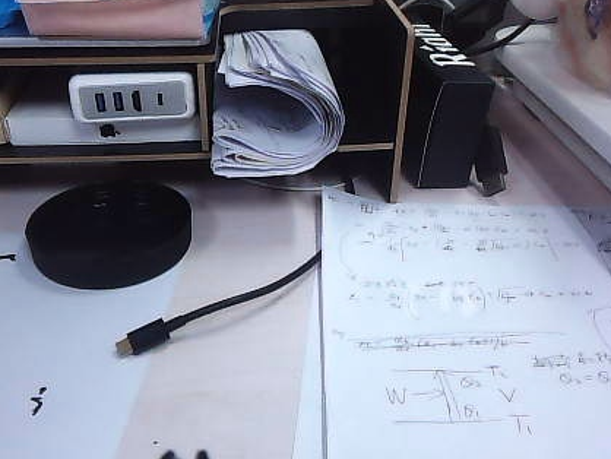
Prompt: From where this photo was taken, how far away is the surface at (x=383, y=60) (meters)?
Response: I'd say 0.462 m.

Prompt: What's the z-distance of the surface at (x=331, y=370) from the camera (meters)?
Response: The depth is 0.324 m.

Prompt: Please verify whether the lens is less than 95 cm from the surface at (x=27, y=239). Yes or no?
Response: yes

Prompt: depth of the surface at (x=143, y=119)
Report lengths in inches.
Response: Around 16.4 in.

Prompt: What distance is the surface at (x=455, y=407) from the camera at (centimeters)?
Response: The camera is 30.9 cm from the surface at (x=455, y=407).

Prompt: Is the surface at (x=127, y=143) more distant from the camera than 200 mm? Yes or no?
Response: yes

